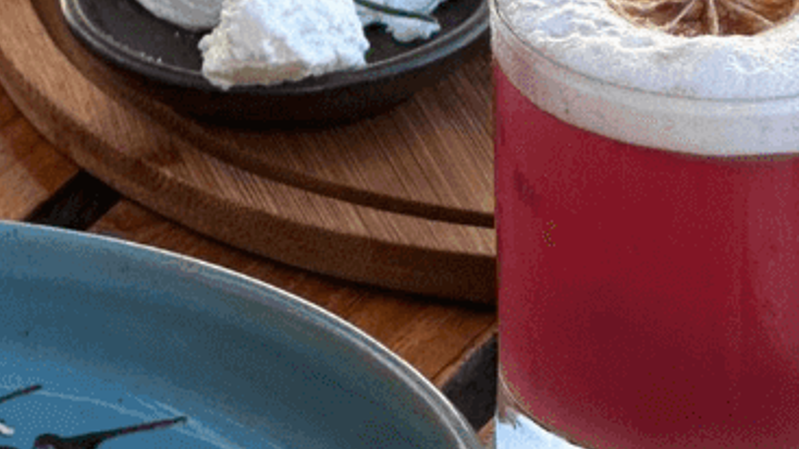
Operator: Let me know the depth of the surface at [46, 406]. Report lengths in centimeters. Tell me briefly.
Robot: Depth: 82.1 cm.
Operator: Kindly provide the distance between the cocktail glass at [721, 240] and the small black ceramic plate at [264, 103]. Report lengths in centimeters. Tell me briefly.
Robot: Best guess: 15.3 cm.
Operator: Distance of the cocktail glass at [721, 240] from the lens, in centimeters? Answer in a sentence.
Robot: The cocktail glass at [721, 240] sits about 77.0 cm away.
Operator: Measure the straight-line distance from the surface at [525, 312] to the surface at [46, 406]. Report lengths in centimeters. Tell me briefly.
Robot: Around 9.3 cm.
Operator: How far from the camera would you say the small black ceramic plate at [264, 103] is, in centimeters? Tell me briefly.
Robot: Depth: 89.4 cm.
